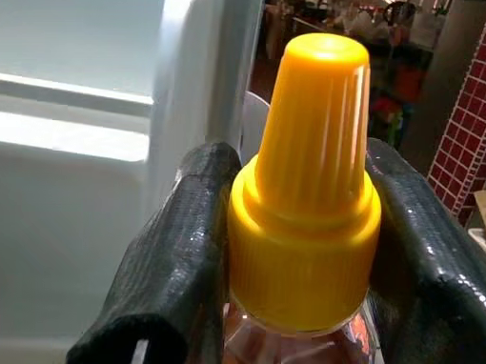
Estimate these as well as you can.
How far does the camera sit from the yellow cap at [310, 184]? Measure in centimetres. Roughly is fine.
~6 centimetres
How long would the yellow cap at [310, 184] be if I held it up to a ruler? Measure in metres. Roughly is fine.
~0.05 metres
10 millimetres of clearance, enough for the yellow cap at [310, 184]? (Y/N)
N
